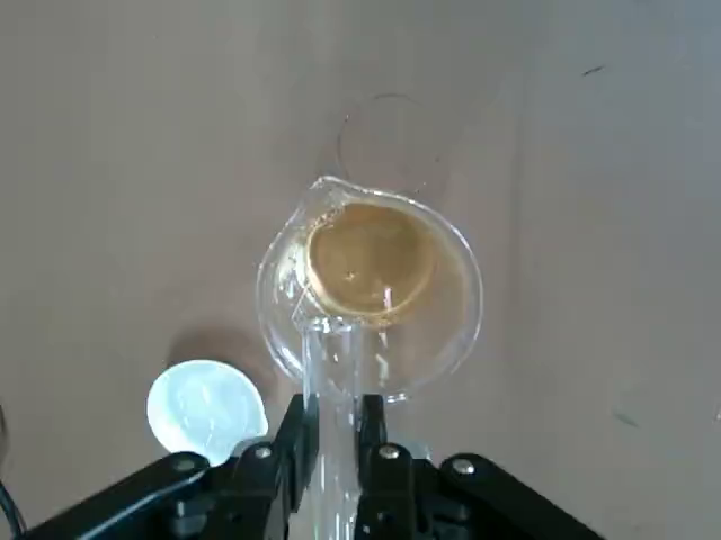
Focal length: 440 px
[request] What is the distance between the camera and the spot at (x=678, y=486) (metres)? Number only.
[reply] 0.284
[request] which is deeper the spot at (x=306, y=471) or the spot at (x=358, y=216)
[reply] spot at (x=358, y=216)
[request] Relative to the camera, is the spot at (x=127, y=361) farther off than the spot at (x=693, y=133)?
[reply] yes
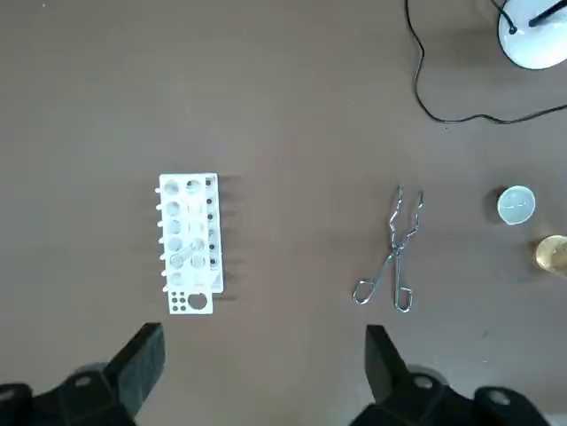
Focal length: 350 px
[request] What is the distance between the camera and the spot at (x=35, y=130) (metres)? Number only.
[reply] 0.603
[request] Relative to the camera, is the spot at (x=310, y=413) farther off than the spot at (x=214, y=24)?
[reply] yes
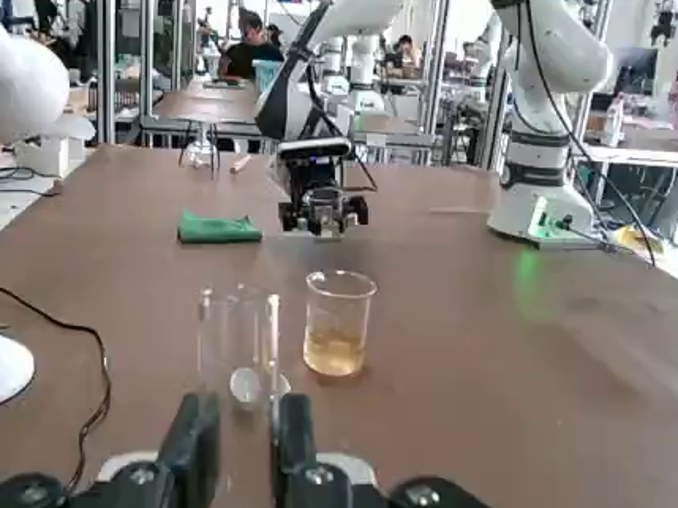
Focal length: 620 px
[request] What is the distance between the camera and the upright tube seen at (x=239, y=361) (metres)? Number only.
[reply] 0.124
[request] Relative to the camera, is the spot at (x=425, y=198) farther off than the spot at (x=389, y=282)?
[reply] yes
